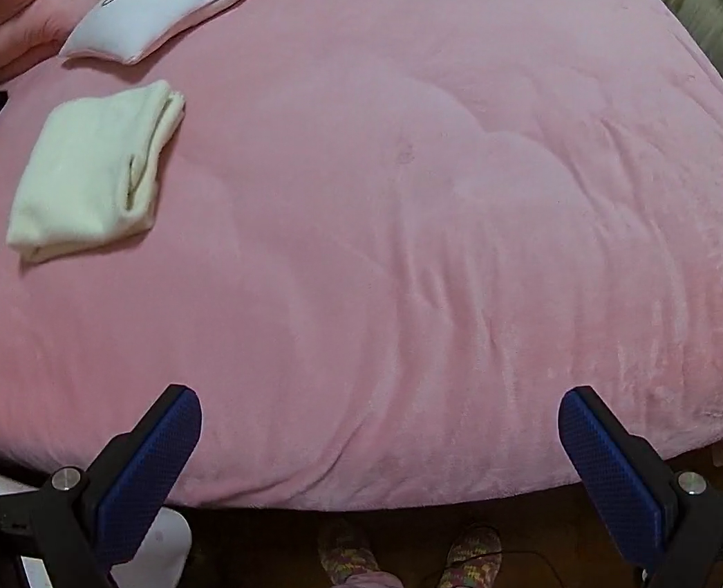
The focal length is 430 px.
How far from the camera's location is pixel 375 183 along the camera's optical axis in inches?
20.59

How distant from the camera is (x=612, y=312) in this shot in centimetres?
42.4

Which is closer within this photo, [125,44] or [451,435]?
[451,435]

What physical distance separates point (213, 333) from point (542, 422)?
375 millimetres

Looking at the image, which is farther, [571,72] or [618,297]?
[571,72]

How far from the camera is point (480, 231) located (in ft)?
1.571

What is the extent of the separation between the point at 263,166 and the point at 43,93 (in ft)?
2.487

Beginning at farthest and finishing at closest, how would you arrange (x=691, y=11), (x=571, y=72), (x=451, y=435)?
(x=691, y=11), (x=571, y=72), (x=451, y=435)

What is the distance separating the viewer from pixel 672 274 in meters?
0.428

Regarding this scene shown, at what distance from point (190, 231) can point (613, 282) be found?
20.99 inches

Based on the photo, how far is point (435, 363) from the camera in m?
0.432

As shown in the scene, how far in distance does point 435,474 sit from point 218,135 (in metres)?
0.554

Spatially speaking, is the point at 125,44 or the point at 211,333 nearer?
the point at 211,333

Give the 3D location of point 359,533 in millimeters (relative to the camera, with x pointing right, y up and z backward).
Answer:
(-8, -522, -826)

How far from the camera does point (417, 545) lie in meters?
0.823

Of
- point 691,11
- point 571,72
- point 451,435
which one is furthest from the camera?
point 691,11

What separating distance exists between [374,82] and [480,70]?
172mm

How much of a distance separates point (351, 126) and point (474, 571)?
85.6 centimetres

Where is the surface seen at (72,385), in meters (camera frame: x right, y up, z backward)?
(-0.378, -0.125, -0.458)

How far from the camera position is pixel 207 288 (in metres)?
0.494

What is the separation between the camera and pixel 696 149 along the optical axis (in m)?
0.490

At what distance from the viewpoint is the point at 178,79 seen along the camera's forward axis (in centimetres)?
67.9

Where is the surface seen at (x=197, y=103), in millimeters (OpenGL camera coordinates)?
(-284, 322, -641)
